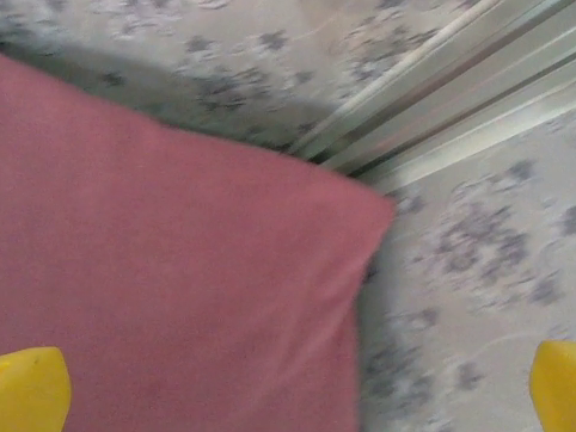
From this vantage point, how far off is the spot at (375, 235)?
The spot at (375, 235) sits about 0.252m away.
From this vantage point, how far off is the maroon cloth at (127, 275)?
The maroon cloth at (127, 275) sits about 0.202m away.
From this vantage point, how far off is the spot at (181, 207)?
The spot at (181, 207) sits about 0.215m away.
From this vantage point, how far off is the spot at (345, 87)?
The spot at (345, 87) sits about 0.245m away.
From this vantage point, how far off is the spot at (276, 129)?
The spot at (276, 129) sits about 0.288m away.
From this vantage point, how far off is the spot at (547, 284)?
The spot at (547, 284) sits about 0.187m away.
